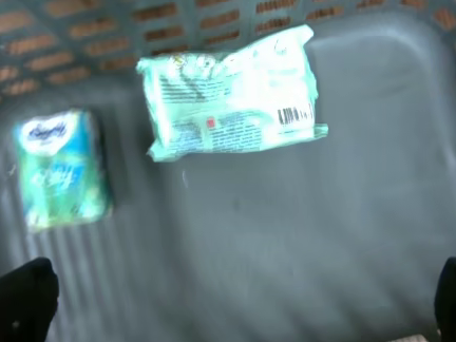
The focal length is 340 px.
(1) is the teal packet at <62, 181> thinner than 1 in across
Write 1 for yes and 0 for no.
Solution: 0
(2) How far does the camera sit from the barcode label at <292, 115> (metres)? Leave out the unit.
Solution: 0.235
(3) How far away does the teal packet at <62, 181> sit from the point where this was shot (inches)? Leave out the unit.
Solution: 9.0
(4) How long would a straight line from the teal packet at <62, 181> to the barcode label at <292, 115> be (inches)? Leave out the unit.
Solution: 6.3
